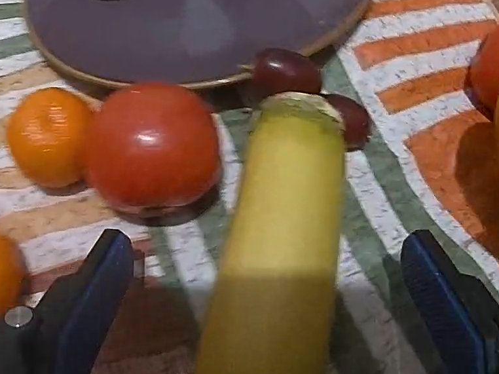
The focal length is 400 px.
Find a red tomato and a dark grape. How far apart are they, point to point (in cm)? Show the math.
Red tomato: pixel (152, 144), depth ≈ 11.6 cm
Dark grape: pixel (355, 117), depth ≈ 15.2 cm
Difference in the image plane ≈ 6.9 cm
Depth difference = 15.2 - 11.6 = 3.6 cm
Straight-line distance = √(difference in the image plane² + depth difference²) = √(6.9² + 3.6²) = 7.8 cm
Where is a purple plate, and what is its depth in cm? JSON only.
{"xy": [195, 19], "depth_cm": 18.9}
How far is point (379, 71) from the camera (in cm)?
17.7
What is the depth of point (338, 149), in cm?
13.4
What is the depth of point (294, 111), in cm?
13.6
